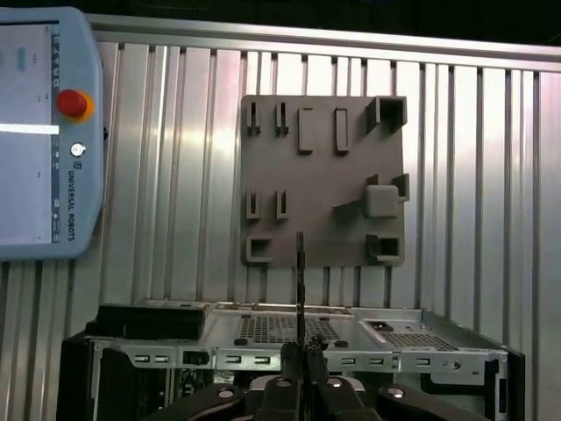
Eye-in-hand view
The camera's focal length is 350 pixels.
The grey plastic tray located at [322, 157] has a depth from the camera of 44 centimeters.
Edge to edge, the grey plastic tray located at [322, 157] spans 20 centimeters.
